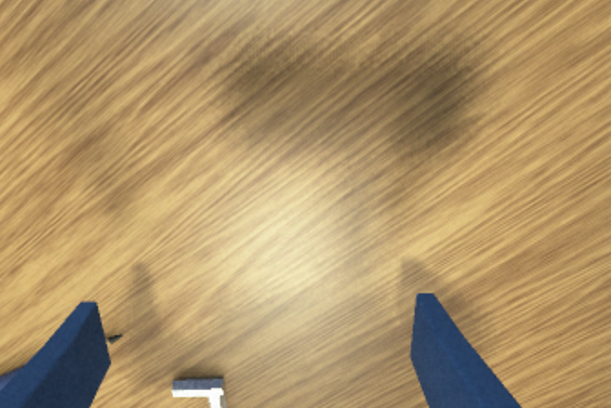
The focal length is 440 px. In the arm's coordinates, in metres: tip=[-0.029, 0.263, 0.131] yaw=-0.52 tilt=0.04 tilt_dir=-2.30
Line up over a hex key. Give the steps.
Hex key: at (217, 407)
Spot straight below the gripper: (263, 256)
Error right in the picture ≈ -0.024 m
Error up in the picture ≈ -0.071 m
Picture right, in the arm's axes = (cos(yaw), sin(yaw)) = (cos(-0.52), sin(-0.52)) = (0.868, -0.497)
Picture up, in the arm's axes = (-sin(yaw), cos(yaw)) = (0.497, 0.868)
Move = error right × picture right + error up × picture up = -0.024 × (0.868, -0.497) + (-0.071) × (0.497, 0.868) = (-0.056, -0.050) m
Goal = tip + move = (-0.029, 0.263) + (-0.056, -0.050) = (-0.085, 0.213) m
Length of the move = √((-0.056)² + (-0.050)²) = 0.075 m
Lined up to begin with (within 0.02 m)? 0.075 ≥ 0.02, so no
